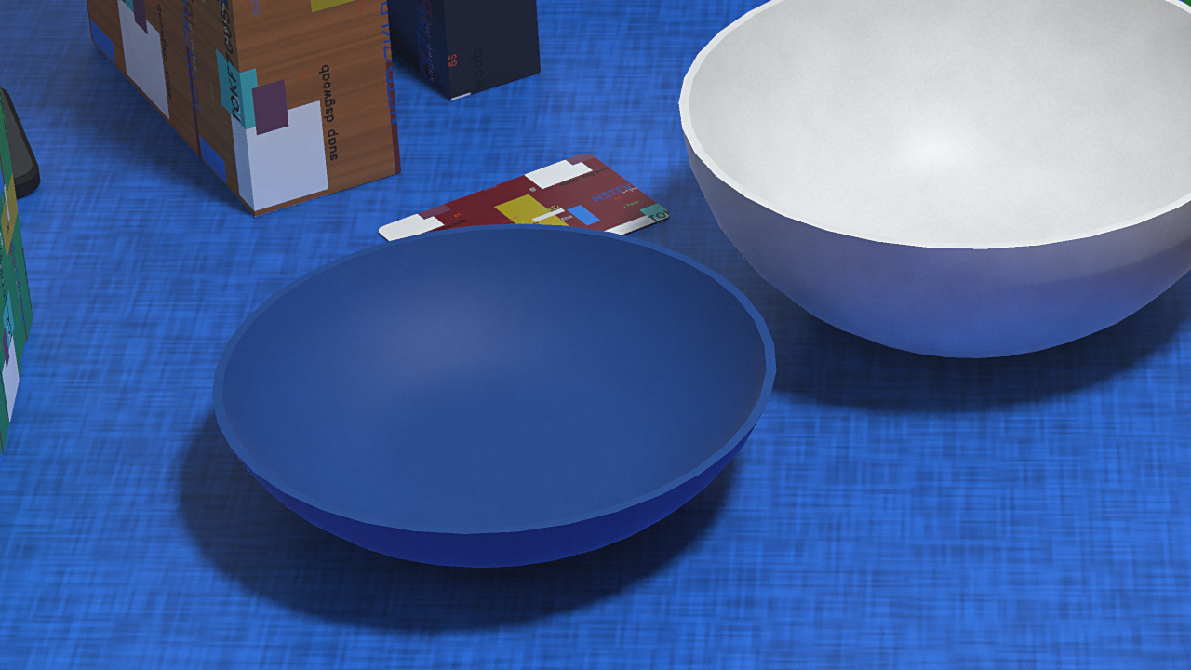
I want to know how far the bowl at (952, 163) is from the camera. ~139 centimetres
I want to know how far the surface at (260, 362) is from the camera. ~127 centimetres
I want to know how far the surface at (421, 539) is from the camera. ~118 centimetres
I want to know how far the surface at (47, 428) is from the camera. ~130 centimetres
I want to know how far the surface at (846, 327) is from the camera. ~129 centimetres
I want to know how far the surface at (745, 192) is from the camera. ~126 centimetres
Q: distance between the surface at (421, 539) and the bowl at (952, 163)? ~30 centimetres
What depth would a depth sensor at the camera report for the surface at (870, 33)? ~139 centimetres
